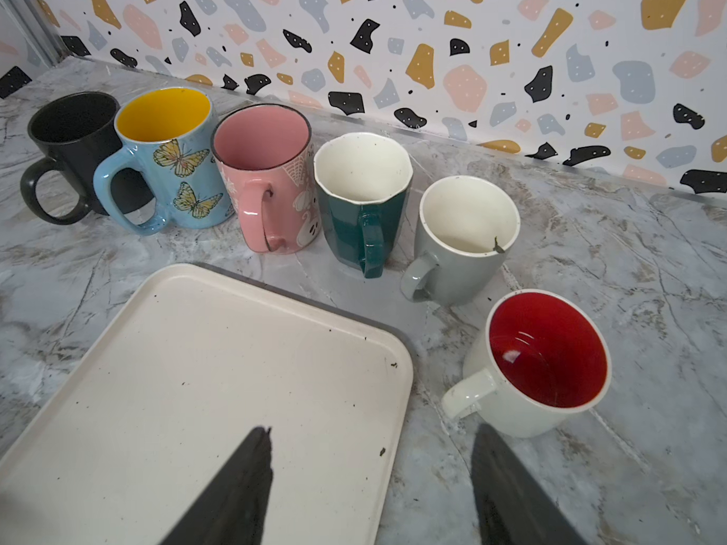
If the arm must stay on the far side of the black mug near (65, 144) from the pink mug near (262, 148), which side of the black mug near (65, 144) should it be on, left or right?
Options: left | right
left
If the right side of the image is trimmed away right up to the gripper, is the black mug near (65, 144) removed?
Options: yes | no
no
